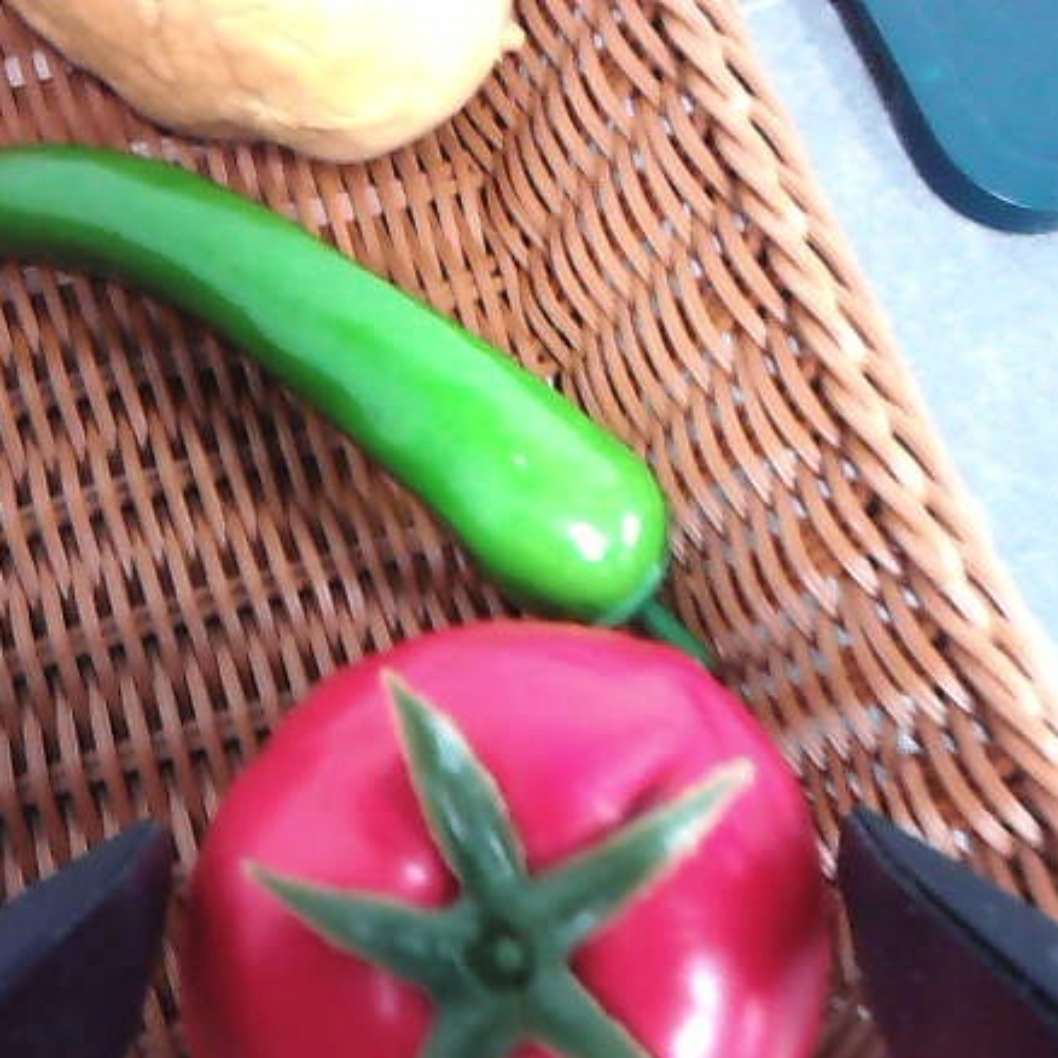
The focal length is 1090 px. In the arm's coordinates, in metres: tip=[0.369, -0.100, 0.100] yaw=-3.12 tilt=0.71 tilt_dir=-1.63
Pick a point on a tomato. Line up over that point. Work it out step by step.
Tomato: pixel (506, 904)
Spot straight below the gripper: (517, 844)
Gap right in the picture ≈ -0.002 m
Gap up in the picture ≈ -0.007 m
Picture right, in the arm's axes = (cos(yaw), sin(yaw)) = (cos(-3.12), sin(-3.12)) = (-1.000, -0.022)
Picture up, in the arm's axes = (-sin(yaw), cos(yaw)) = (0.022, -1.000)
Move = gap right × picture right + gap up × picture up = -0.002 × (-1.000, -0.022) + (-0.007) × (0.022, -1.000) = (0.002, 0.007) m
New position = tip + move = (0.369, -0.100) + (0.002, 0.007) = (0.371, -0.093) m
Length of the move = √(0.002² + 0.007²) = 0.007 m
Lined up before moving (within 0.02 m)? 0.007 < 0.02, so yes
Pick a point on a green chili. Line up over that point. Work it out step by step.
Green chili: pixel (271, 336)
Spot straight below the gripper: (517, 844)
Gap right in the picture ≈ -0.037 m
Gap up in the picture ≈ 0.083 m
Picture right, in the arm's axes = (cos(yaw), sin(yaw)) = (cos(-3.12), sin(-3.12)) = (-1.000, -0.022)
Picture up, in the arm's axes = (-sin(yaw), cos(yaw)) = (0.022, -1.000)
Move = gap right × picture right + gap up × picture up = -0.037 × (-1.000, -0.022) + 0.083 × (0.022, -1.000) = (0.039, -0.082) m
New position = tip + move = (0.369, -0.100) + (0.039, -0.082) = (0.408, -0.182) m
Length of the move = √(0.039² + (-0.082)²) = 0.091 m
Lined up before moving (within 0.02 m)? 0.091 ≥ 0.02, so no
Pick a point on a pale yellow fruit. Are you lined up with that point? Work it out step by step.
Pale yellow fruit: pixel (271, 61)
Spot straight below the gripper: (517, 844)
Gap right in the picture ≈ -0.037 m
Gap up in the picture ≈ 0.122 m
Picture right, in the arm's axes = (cos(yaw), sin(yaw)) = (cos(-3.12), sin(-3.12)) = (-1.000, -0.022)
Picture up, in the arm's axes = (-sin(yaw), cos(yaw)) = (0.022, -1.000)
Move = gap right × picture right + gap up × picture up = -0.037 × (-1.000, -0.022) + 0.122 × (0.022, -1.000) = (0.040, -0.121) m
New position = tip + move = (0.369, -0.100) + (0.040, -0.121) = (0.409, -0.221) m
Length of the move = √(0.040² + (-0.121)²) = 0.127 m
Lined up (within 0.02 m)? 0.127 ≥ 0.02, so no
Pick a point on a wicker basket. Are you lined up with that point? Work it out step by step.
Wicker basket: pixel (10, 605)
Spot straight below the gripper: (517, 844)
Gap right in the picture ≈ -0.082 m
Gap up in the picture ≈ 0.046 m
Picture right, in the arm's axes = (cos(yaw), sin(yaw)) = (cos(-3.12), sin(-3.12)) = (-1.000, -0.022)
Picture up, in the arm's axes = (-sin(yaw), cos(yaw)) = (0.022, -1.000)
Move = gap right × picture right + gap up × picture up = -0.082 × (-1.000, -0.022) + 0.046 × (0.022, -1.000) = (0.083, -0.044) m
New position = tip + move = (0.369, -0.100) + (0.083, -0.044) = (0.452, -0.144) m
Length of the move = √(0.083² + (-0.044)²) = 0.094 m
Lined up (within 0.02 m)? 0.094 ≥ 0.02, so no
